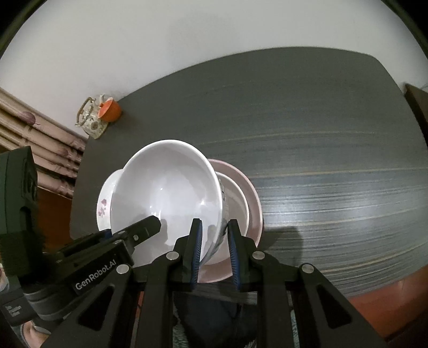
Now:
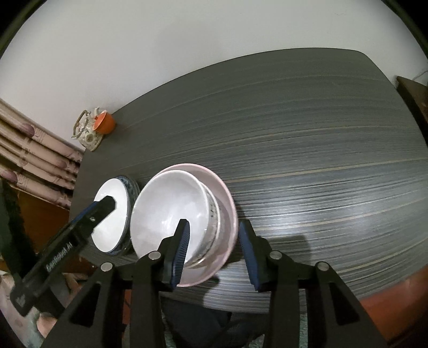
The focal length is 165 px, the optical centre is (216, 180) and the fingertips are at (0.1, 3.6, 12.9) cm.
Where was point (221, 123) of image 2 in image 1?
[232, 117]
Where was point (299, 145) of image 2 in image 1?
[306, 146]
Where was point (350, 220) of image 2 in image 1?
[351, 221]
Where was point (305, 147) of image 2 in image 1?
[312, 149]
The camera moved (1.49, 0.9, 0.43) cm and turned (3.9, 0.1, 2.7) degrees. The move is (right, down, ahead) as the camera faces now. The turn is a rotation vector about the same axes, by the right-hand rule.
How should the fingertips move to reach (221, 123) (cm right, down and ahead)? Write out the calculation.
In image 1: (232, 117)
Lens distortion: small
Corrected for the turn = (232, 117) rotated by (-3.9, -0.1, -2.7) degrees = (229, 129)
Disparity in x = 229 − 221 = 8 px, too small to triangulate
Estimated depth ≈ 31.5 cm
Right of the camera ≈ 1.1 cm
Down from the camera ≈ -11.4 cm
From the fingertips = (right, down, depth) − fingertips = (1.1, -11.4, 31.5) − (0.1, 3.6, 12.9) = (1.0, -15.0, 18.6) cm
Between the fingers? no
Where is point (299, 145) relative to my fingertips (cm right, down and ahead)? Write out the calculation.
In image 1: (306, 146)
Lens distortion: too large to triangulate
Estimated depth ≈ 24.3 cm
Right of the camera ≈ 13.9 cm
Down from the camera ≈ -5.8 cm
From the fingertips = (right, down, depth) − fingertips = (13.9, -5.8, 24.3) − (0.1, 3.6, 12.9) = (13.8, -9.4, 11.4) cm
Between the fingers? no
